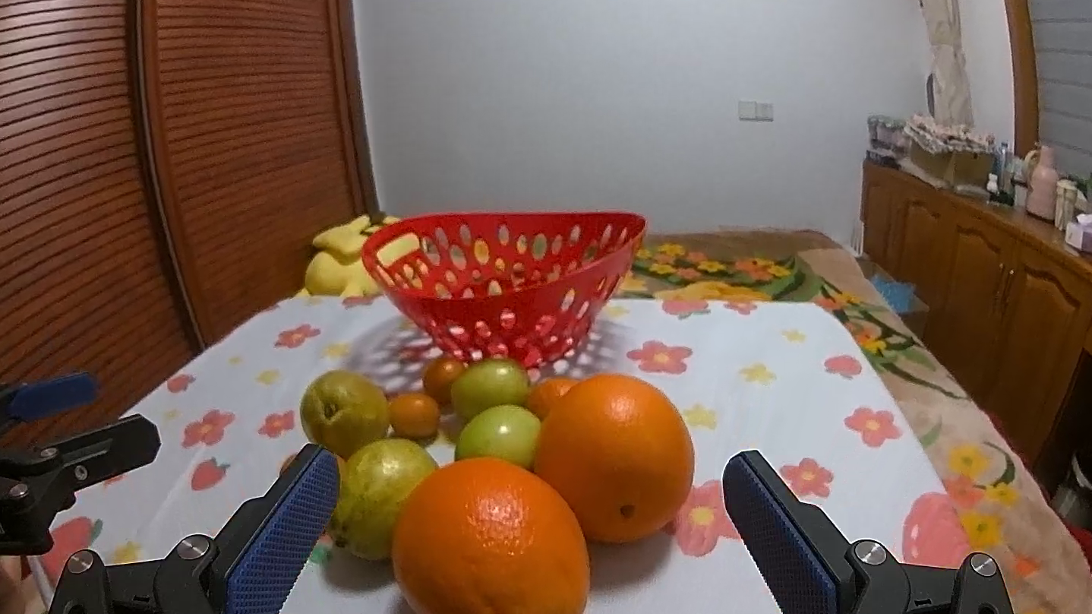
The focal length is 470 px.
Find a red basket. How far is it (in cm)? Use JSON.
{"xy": [525, 306], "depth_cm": 30.6}
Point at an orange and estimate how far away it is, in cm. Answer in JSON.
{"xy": [490, 563], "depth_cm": 13.9}
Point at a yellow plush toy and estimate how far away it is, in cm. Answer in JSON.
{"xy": [335, 272], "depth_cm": 107.5}
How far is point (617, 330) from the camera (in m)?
0.43
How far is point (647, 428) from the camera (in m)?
0.19
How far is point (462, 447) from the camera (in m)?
0.24
